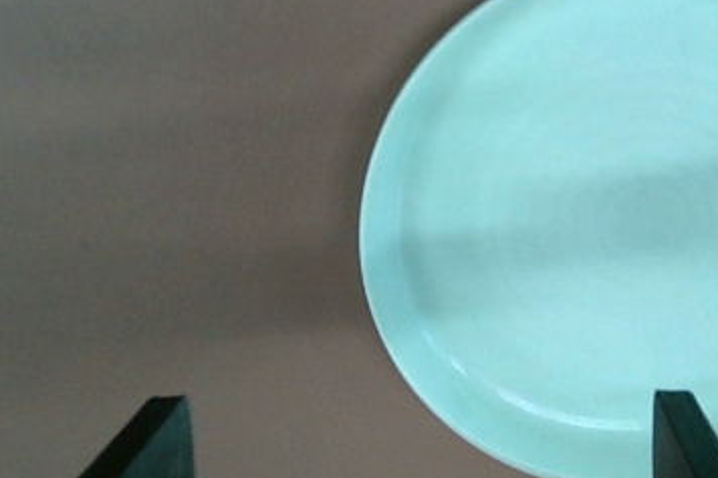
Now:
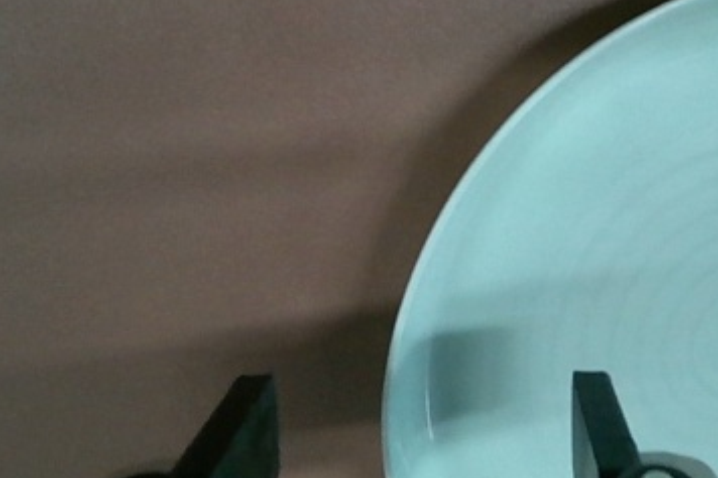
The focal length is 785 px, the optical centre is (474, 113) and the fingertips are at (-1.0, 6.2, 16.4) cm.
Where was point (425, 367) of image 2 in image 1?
[395, 255]
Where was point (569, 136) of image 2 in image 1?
[482, 78]
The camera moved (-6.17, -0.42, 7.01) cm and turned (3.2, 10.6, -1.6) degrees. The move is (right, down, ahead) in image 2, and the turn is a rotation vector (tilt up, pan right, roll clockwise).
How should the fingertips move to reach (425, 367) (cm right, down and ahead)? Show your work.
Match in image 1: (395, 255)
Lens distortion: small
Without the rotation = (395, 255) rotated by (-3.2, -10.6, 1.6) degrees = (237, 303)
Shift in x = 237 - 425 = -188 px
Pixels from centre = 237 - 474 = -237 px
Depth = (focal length * move right - pixels from centre * move ahead) / shift = (785 * (-6.17) - (-237) * 7.01) / (-188) = (-4843.45 - (-1661.37)) / (-188) = -3182.08 / (-188) = 16.9 cm
Right of the camera = (x - centre x) * depth / focal length = (425 - 474) * 16.9 / 785 = -1.1 cm
Down from the camera = (y - centre y) * depth / focal length = (367 - 113) * 16.9 / 785 = 5.5 cm
Offset = (right, down, depth) - fingertips = (-1.1, 5.5, 16.9) - (-1.0, 6.2, 16.4) = (-0.1, -0.7, 0.5) cm
Is that point where the fingertips would close? maybe
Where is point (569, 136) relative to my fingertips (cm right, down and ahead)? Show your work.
Match in image 1: (482, 78)
Lens distortion: small
Without the rotation = (482, 78) rotated by (-3.2, -10.6, 1.6) degrees = (336, 120)
Shift in x = 336 - 569 = -233 px
Pixels from centre = 336 - 474 = -138 px
Depth = (focal length * move right - pixels from centre * move ahead) / shift = (785 * (-6.17) - (-138) * 7.01) / (-233) = (-4843.45 - (-967.38)) / (-233) = -3876.07 / (-233) = 16.6 cm
Right of the camera = (x - centre x) * depth / focal length = (569 - 474) * 16.6 / 785 = 2.0 cm
Down from the camera = (y - centre y) * depth / focal length = (136 - 113) * 16.6 / 785 = 0.5 cm
Offset = (right, down, depth) - fingertips = (2.0, 0.5, 16.6) - (-1.0, 6.2, 16.4) = (3.0, -5.7, 0.2) cm
Is that point where the fingertips would close? no
